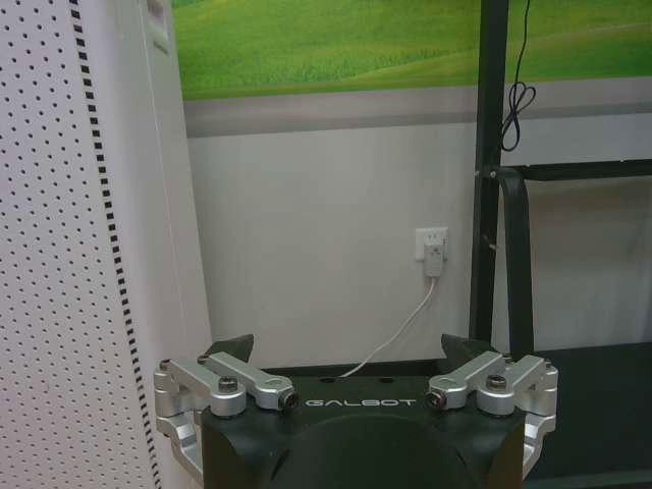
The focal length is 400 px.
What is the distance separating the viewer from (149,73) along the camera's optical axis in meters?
0.555

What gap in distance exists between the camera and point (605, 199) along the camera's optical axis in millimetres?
1021

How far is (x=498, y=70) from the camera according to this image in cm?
81.0

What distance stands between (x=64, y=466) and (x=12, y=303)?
0.795 feet

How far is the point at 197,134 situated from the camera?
3.132 feet

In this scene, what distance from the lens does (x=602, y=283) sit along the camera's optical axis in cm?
108.0

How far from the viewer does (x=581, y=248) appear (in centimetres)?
105.2

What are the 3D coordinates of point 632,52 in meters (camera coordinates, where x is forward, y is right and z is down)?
(0.937, 0.718, -0.475)

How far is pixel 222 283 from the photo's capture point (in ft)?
3.452

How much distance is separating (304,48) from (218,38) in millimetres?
195

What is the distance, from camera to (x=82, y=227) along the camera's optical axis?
1.566ft

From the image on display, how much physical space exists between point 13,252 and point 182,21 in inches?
26.19

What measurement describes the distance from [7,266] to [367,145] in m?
0.744

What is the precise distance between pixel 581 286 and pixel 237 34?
1083 millimetres

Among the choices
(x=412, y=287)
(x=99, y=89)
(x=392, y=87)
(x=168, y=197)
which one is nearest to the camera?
(x=99, y=89)

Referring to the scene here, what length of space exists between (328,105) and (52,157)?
63.3cm

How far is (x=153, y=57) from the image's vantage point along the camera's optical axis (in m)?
0.571

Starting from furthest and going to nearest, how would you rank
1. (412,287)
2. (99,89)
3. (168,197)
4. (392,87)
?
(412,287) > (392,87) > (168,197) > (99,89)

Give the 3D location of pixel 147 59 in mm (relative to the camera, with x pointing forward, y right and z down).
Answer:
(550, -251, -269)

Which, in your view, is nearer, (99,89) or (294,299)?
(99,89)

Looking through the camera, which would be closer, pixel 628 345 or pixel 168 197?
pixel 168 197

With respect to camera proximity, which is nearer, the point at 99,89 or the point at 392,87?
the point at 99,89

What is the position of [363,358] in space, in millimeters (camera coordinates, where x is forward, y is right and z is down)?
(1115, 97, 292)
